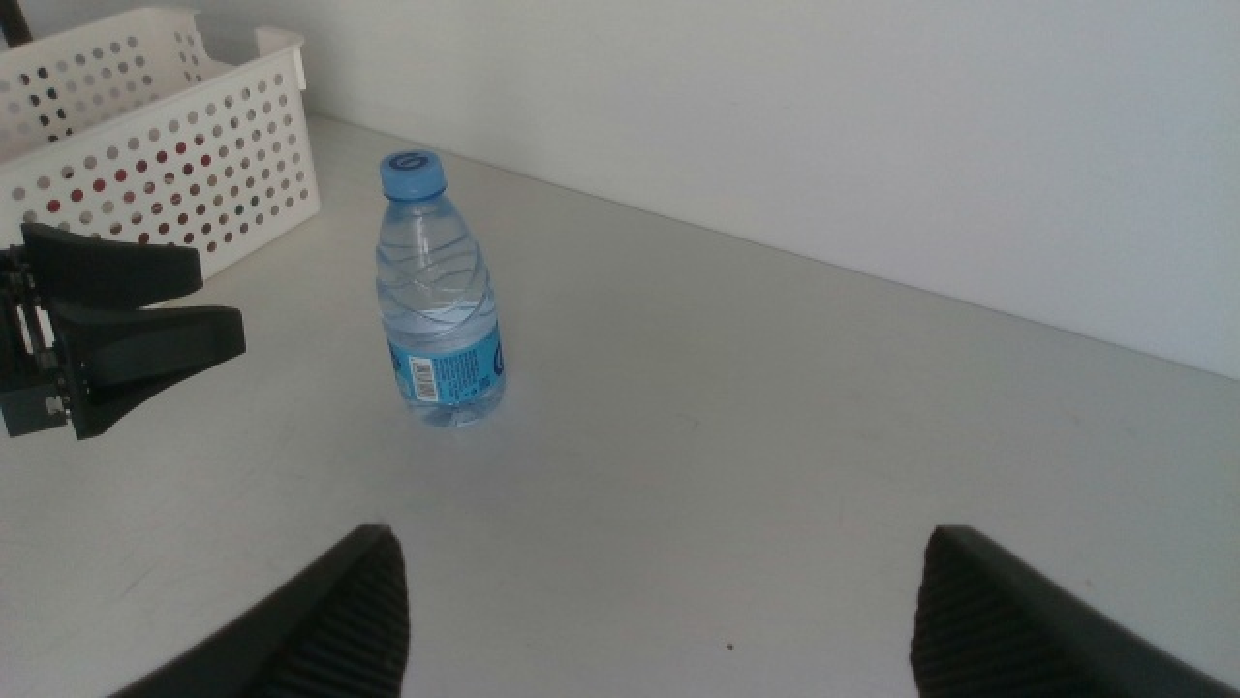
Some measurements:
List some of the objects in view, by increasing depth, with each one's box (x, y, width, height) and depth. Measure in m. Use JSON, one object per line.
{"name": "clear plastic water bottle", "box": [376, 151, 130, 276], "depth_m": 0.489}
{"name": "white plastic basket", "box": [0, 8, 320, 269], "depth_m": 0.562}

